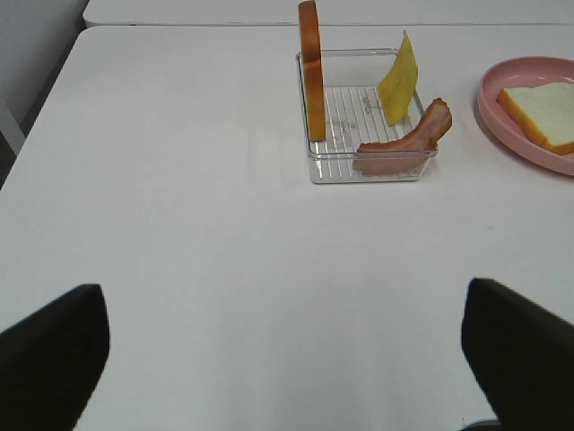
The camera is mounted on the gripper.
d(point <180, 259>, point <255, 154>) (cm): 16
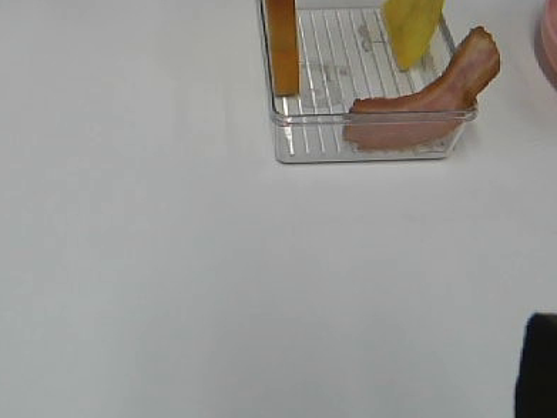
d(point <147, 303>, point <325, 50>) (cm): 26
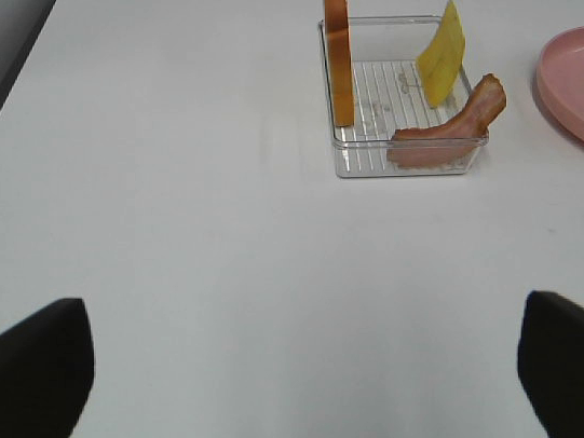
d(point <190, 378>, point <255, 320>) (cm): 6
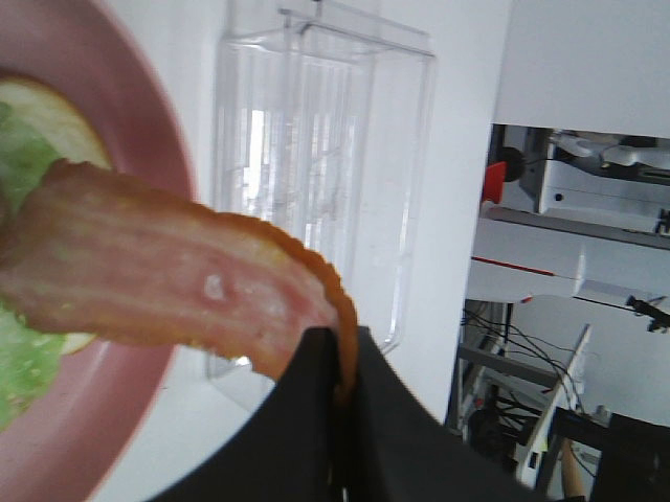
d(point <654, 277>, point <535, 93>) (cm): 119
